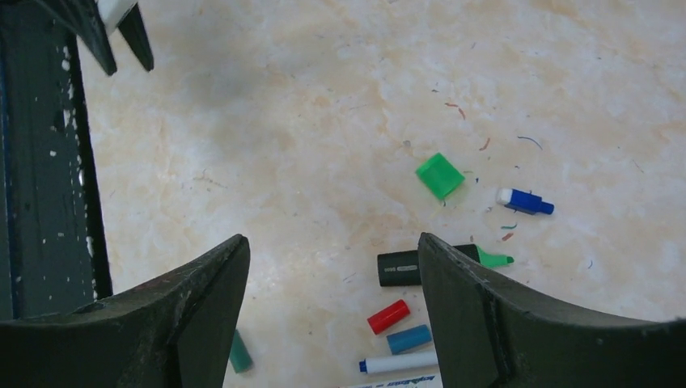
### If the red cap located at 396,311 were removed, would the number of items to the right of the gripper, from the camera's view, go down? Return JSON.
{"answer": "yes"}

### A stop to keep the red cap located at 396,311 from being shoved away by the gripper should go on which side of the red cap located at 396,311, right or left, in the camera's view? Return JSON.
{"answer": "right"}

